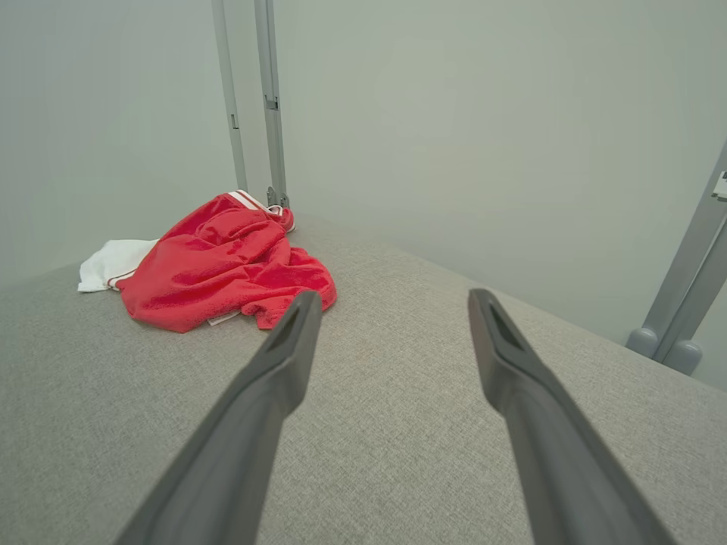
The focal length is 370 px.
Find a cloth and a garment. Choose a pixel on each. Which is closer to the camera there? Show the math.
Cloth: pixel (113, 262), depth ≈ 38.4 cm
Garment: pixel (224, 267), depth ≈ 34.6 cm
Comparison: 34.6 < 38.4
Answer: garment
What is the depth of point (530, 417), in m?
0.07
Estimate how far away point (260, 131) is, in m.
0.91
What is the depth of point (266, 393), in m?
0.08
